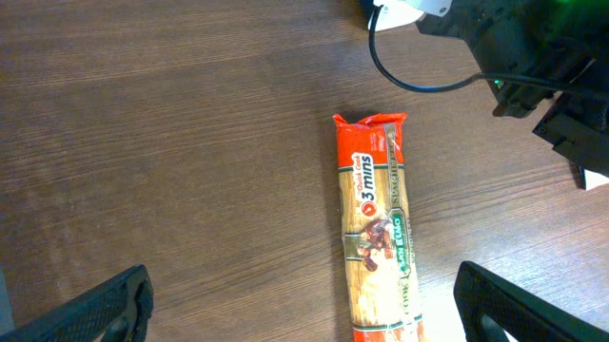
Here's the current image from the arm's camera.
Figure out the distance from the fingertips to the long package. Give it in inches.
about 10.7 in

